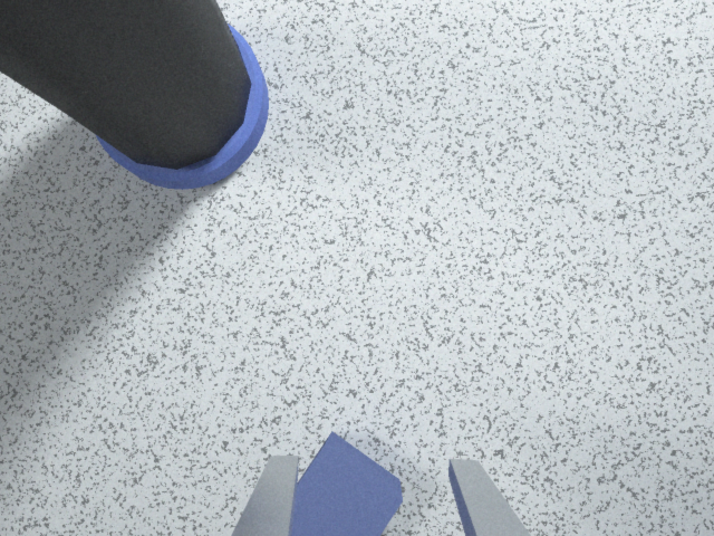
Operator: Distance of the cube at (345,494) relative to the spot at pixel (450,319) (centimetres)? Return JSON.
Robot: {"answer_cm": 9.8}
Operator: Give the depth of the spot at pixel (450,319) relative to the camera. (in centimetres) Return JSON.
Robot: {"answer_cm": 30.3}
Operator: Camera-wise, the cube at (345,494) or the spot at pixel (315,50), which is closer? Return JSON.
Robot: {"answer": "cube at (345,494)"}
Operator: How far is the spot at pixel (387,89) to the spot at pixel (27,504) (centimetres)? Return JSON.
Robot: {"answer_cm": 27.8}
Operator: What's the 3D distance the spot at pixel (534,220) to the spot at pixel (87,226) (centimetres)? Return JSON.
Robot: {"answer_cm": 23.0}
Operator: What's the distance between the spot at pixel (315,50) and the spot at pixel (674,111) (centimetres)? Return JSON.
Robot: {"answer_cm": 18.5}
